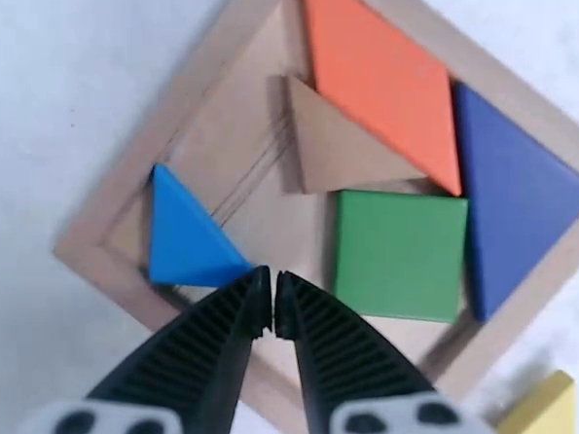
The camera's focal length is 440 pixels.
- does the camera sit more than 10 cm from the surface at (533,253)
Yes or no?
- yes
- what depth is the wooden tray @ (181,114) at
Round it.
- It's 13 cm away.
- Depth of the surface at (435,73) from the viewer? Round it.
- It's 12 cm away.
- Looking at this photo, what's the depth of the surface at (229,257)? Round it.
- About 13 cm.
